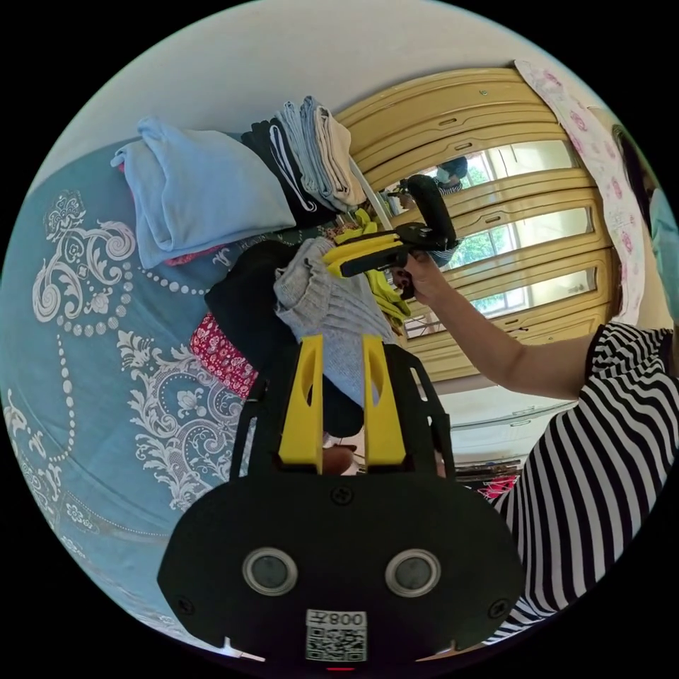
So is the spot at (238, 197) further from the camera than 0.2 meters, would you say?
Yes

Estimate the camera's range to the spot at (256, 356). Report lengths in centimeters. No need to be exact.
~28 centimeters

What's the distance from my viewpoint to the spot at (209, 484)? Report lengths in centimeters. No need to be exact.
~29 centimeters

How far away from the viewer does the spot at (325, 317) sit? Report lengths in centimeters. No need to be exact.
~29 centimeters

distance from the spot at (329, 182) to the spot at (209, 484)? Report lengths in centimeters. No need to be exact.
~80 centimeters

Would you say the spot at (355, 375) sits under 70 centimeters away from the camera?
Yes

